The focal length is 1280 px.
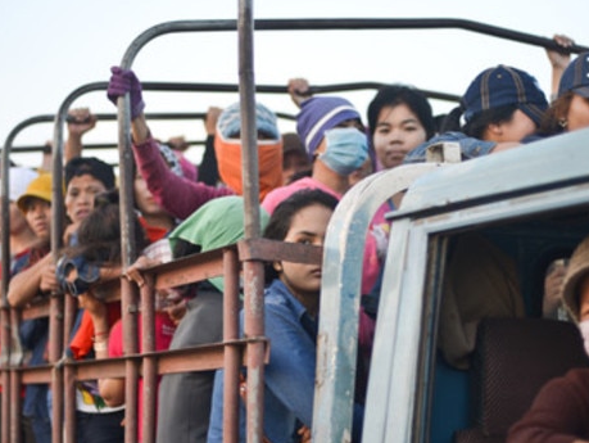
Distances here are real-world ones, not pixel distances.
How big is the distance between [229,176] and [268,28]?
1.76 m

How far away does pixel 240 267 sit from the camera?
3201 mm

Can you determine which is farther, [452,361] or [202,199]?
[202,199]

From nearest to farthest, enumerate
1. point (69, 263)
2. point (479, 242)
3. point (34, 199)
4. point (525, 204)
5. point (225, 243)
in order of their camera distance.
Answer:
1. point (525, 204)
2. point (479, 242)
3. point (225, 243)
4. point (69, 263)
5. point (34, 199)

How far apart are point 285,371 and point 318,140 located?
1.89 meters

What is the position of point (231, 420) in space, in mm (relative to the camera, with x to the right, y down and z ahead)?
(-151, 478, 3082)

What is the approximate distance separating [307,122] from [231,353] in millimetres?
2054

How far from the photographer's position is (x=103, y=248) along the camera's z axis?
15.0 feet

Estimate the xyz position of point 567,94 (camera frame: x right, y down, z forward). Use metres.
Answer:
(0.80, -0.37, 3.73)

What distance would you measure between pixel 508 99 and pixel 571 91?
397mm

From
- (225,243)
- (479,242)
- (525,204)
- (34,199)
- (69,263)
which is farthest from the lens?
(34,199)

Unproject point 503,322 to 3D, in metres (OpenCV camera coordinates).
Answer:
(0.45, 0.22, 2.73)

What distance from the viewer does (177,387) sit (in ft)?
11.8

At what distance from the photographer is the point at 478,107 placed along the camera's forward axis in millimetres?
4158

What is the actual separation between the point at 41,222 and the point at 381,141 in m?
2.02

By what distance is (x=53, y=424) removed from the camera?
14.9 feet

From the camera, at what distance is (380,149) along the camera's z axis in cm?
519

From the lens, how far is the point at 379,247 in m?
3.34

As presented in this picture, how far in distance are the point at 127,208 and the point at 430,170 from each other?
1468mm

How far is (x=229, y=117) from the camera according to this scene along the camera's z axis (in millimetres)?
5567

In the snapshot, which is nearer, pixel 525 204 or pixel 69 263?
pixel 525 204

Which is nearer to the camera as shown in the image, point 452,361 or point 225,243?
point 452,361

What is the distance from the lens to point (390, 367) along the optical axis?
2.62 m
